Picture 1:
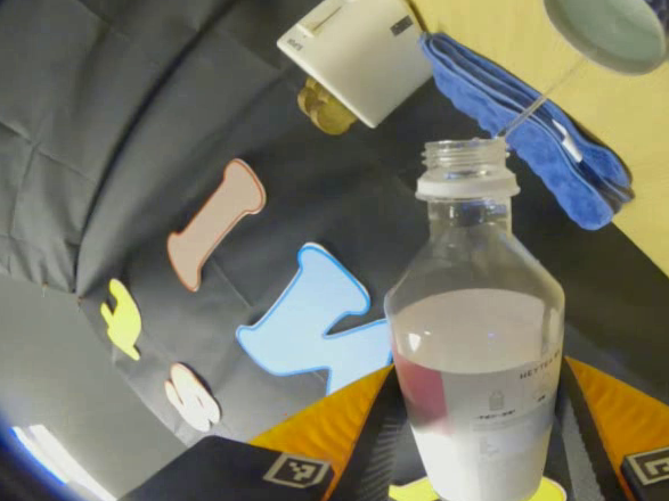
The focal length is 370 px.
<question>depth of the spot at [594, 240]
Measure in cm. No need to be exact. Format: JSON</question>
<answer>{"result_cm": 45}</answer>
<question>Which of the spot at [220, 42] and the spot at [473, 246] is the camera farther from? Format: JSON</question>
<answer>{"result": "spot at [220, 42]"}</answer>
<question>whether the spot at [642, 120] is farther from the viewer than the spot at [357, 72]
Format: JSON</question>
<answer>{"result": false}</answer>
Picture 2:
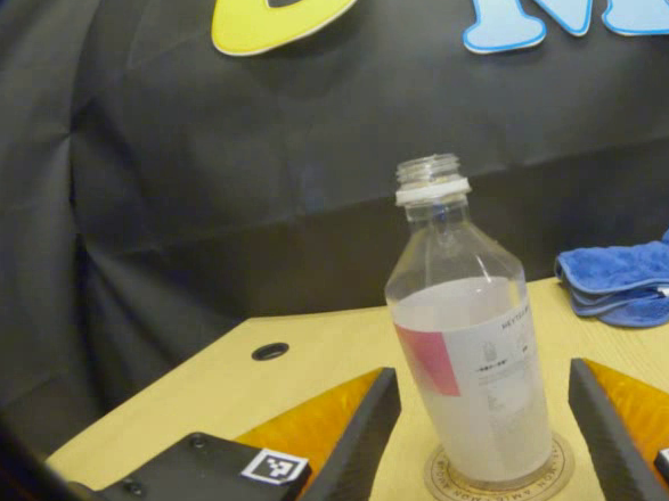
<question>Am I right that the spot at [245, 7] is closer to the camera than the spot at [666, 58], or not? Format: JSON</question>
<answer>{"result": false}</answer>
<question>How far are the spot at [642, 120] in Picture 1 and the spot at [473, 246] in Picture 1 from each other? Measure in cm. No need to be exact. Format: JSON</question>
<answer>{"result_cm": 27}</answer>
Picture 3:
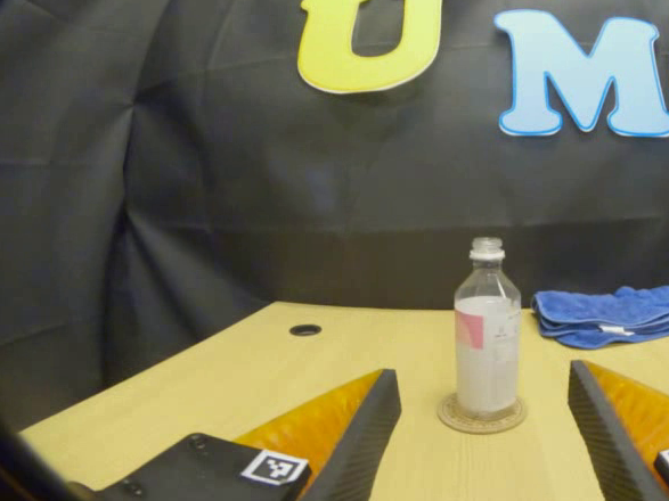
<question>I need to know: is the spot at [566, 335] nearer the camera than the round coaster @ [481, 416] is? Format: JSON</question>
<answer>{"result": false}</answer>
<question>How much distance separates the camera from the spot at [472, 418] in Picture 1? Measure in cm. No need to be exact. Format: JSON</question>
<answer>{"result_cm": 10}</answer>
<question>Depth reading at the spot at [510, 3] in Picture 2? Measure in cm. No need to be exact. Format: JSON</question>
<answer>{"result_cm": 34}</answer>
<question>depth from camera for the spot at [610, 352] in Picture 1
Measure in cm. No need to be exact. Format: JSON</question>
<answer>{"result_cm": 44}</answer>
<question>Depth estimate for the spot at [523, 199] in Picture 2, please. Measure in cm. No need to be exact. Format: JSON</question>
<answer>{"result_cm": 42}</answer>
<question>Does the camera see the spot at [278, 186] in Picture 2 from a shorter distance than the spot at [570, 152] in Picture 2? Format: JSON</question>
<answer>{"result": false}</answer>
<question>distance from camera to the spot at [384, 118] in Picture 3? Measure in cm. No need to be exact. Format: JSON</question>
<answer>{"result_cm": 64}</answer>
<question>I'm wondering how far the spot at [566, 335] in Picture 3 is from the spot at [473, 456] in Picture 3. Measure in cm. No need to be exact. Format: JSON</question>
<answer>{"result_cm": 31}</answer>
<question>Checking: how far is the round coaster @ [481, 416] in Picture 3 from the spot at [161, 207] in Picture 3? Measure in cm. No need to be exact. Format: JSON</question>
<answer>{"result_cm": 87}</answer>
